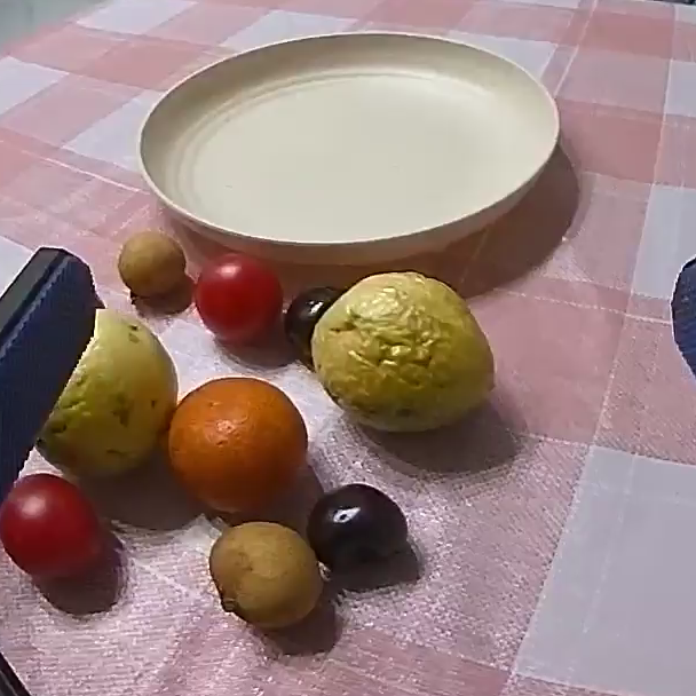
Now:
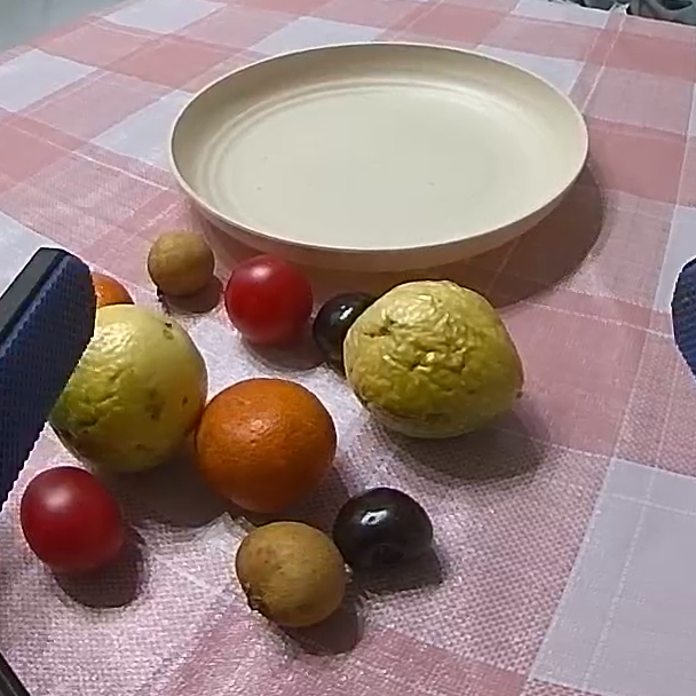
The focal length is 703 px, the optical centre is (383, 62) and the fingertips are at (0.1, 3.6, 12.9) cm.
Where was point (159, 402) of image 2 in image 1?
[127, 405]
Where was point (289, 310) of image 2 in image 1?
[259, 308]
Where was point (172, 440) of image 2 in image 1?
[144, 443]
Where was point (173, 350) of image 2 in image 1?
[139, 353]
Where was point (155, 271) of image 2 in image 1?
[125, 274]
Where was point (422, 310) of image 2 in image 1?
[387, 303]
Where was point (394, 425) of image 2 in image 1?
[366, 420]
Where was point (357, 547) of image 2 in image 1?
[331, 546]
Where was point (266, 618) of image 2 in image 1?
[244, 620]
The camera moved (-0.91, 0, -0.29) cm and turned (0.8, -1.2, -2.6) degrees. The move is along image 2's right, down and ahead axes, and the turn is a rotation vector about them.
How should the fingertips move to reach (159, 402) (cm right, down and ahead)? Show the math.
In image 1: (127, 405)
Lens distortion: too large to triangulate
Estimated depth ≈ 16.4 cm
Right of the camera ≈ -5.9 cm
Down from the camera ≈ 9.0 cm
Offset = (right, down, depth) - fingertips = (-5.9, 9.0, 16.4) - (0.1, 3.6, 12.9) = (-6.0, 5.4, 3.5) cm
Between the fingers? no
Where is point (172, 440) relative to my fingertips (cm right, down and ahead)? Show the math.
In image 1: (144, 443)
Lens distortion: too large to triangulate
Estimated depth ≈ 16.5 cm
Right of the camera ≈ -5.7 cm
Down from the camera ≈ 10.3 cm
Offset = (right, down, depth) - fingertips = (-5.7, 10.3, 16.5) - (0.1, 3.6, 12.9) = (-5.8, 6.7, 3.6) cm
Between the fingers? no
